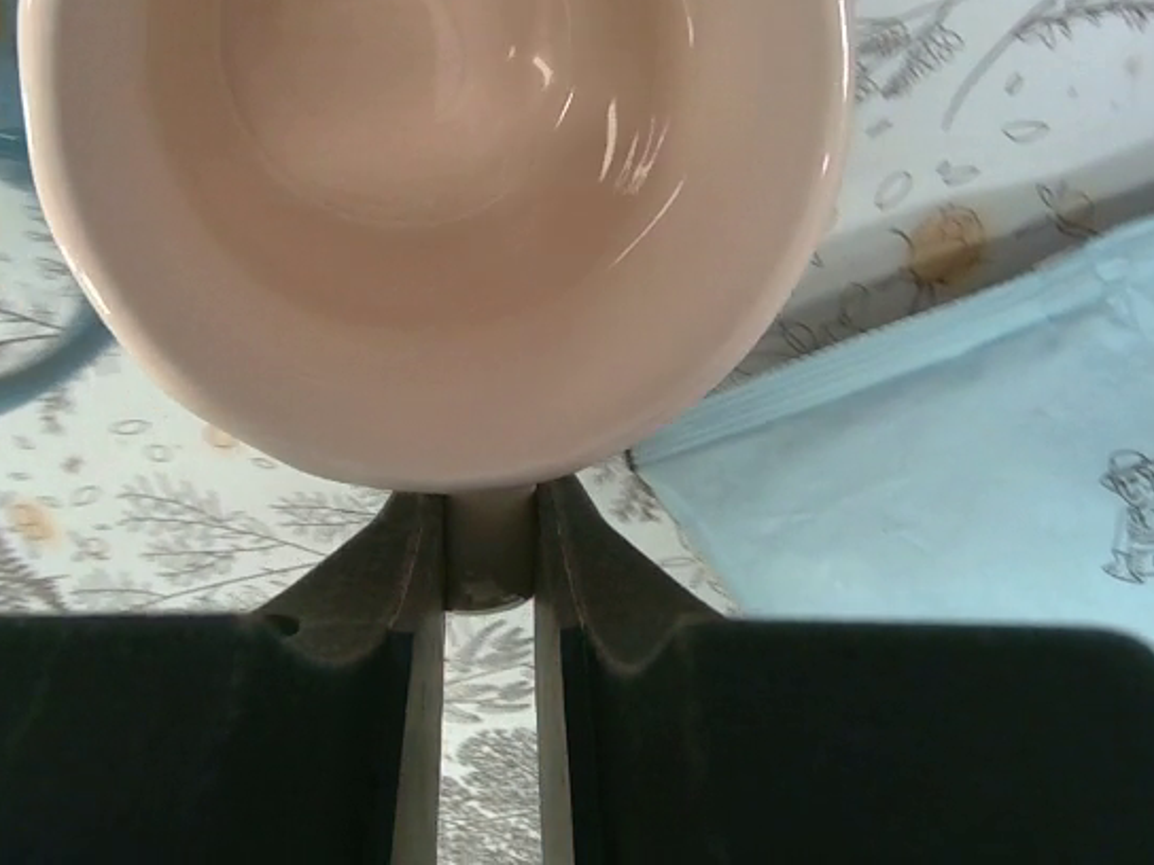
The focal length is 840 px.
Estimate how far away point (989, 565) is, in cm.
17.4
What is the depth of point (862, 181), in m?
0.20
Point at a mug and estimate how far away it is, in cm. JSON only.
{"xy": [440, 149], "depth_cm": 14.1}
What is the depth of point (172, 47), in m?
0.11
